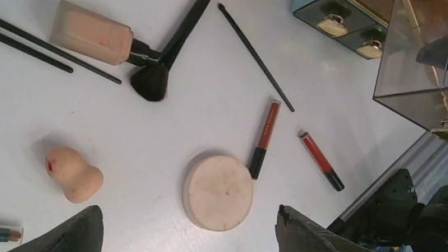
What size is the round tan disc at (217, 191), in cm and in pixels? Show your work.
True size ≈ 8.4 cm
Edges: (217, 156), (217, 231)
Apparent size = 231 - 156 = 75 px
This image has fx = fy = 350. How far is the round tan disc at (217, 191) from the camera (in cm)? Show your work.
Distance from the camera = focal length · true size / apparent size = 350 · 8.4 / 75 = 39.2 cm
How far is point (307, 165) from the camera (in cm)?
48.1
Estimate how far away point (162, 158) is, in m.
0.380
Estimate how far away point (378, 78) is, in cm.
32.1
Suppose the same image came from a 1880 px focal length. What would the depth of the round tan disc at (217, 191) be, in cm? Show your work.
Distance from the camera = focal length · true size / apparent size = 1880 · 8.4 / 75 = 210.6 cm
